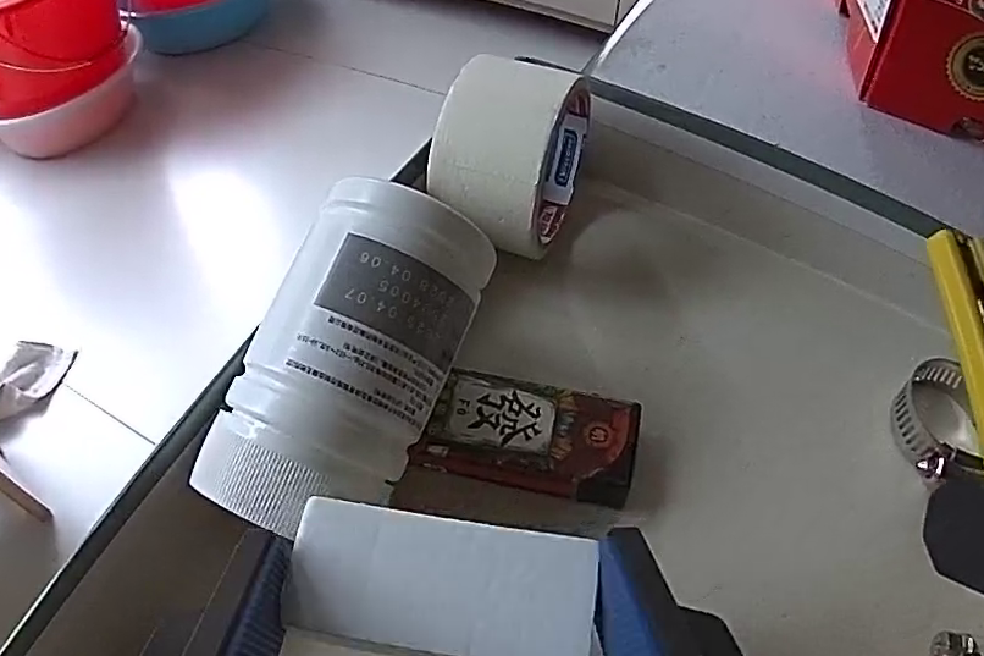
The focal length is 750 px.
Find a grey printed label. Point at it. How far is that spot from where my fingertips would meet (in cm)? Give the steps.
Where the fingertips would meet: pixel (437, 555), depth ≈ 13.1 cm
Grey printed label: pixel (353, 352), depth ≈ 13.3 cm
Forward = object depth - fingertip depth = 13.3 - 13.1 = 0.2 cm
Right of the fingertips ≈ -1.5 cm
Down from the fingertips ≈ -3.6 cm
Straight-line distance = √(forward² + right² + down²) = √(0.2² + (-1.5)² + (-3.6)²) = 3.9 cm
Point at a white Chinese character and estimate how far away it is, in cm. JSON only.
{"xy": [532, 431], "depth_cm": 16.4}
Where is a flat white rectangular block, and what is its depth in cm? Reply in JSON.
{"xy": [447, 597], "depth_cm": 11.1}
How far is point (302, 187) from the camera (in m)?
1.041
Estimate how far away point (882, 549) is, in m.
0.156
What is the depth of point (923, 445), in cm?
16.5
